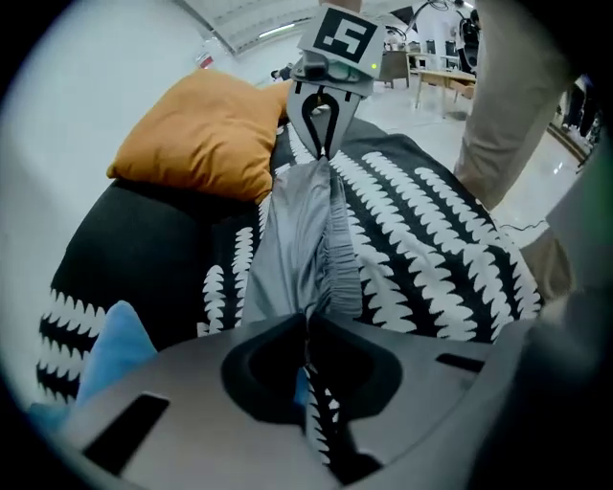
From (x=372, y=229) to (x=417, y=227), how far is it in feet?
0.21

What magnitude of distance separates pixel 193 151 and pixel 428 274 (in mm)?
446

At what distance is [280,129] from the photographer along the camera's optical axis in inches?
21.98

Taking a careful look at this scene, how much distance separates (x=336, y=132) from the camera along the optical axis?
0.550 ft

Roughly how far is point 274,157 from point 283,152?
3.3 cm

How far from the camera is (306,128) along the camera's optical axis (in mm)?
169

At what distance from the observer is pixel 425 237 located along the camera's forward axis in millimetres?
161

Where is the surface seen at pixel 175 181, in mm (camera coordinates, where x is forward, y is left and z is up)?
(236, 280, 137)

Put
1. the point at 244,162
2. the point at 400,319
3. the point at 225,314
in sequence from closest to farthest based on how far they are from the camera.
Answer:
the point at 400,319
the point at 225,314
the point at 244,162

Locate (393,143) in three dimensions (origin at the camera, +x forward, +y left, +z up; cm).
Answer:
(27.7, -21.3, 24.7)

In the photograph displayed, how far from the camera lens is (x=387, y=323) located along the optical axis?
133 mm

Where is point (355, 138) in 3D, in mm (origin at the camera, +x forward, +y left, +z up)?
(334, -139, 293)

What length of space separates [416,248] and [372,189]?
0.12 meters

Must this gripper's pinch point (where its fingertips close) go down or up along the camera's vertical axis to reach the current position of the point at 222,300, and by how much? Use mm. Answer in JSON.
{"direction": "down", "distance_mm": 45}

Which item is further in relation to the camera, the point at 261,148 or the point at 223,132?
the point at 261,148

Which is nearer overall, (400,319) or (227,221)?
(400,319)

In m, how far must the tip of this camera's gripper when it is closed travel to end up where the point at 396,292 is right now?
0.10

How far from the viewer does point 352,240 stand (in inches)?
7.64

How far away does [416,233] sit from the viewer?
0.17 metres

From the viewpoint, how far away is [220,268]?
259mm

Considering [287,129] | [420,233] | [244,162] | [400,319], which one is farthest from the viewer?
[287,129]

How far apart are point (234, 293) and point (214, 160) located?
276mm

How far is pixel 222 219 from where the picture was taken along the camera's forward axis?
1.126 feet

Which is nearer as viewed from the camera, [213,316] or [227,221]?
[213,316]

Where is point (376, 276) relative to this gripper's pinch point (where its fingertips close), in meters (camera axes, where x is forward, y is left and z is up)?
(0.051, -0.077, 0.015)

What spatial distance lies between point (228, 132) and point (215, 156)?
7.6cm

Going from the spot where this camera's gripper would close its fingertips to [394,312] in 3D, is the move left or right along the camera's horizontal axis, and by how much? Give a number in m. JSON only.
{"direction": "right", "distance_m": 0.089}
